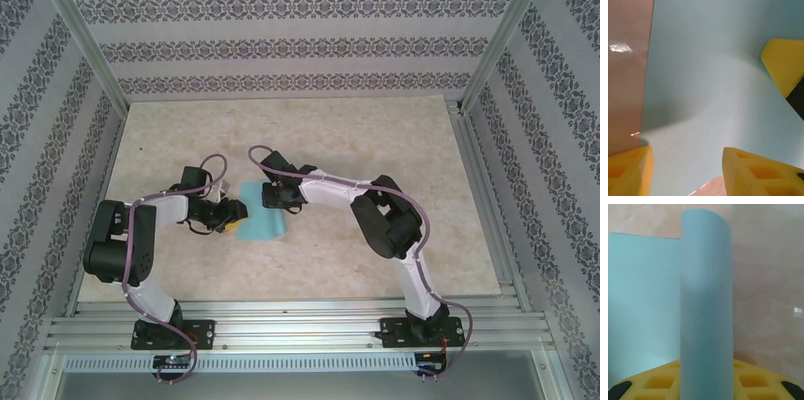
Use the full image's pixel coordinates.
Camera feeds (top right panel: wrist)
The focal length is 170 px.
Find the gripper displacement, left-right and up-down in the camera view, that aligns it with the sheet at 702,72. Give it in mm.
9 mm right, then 36 mm up

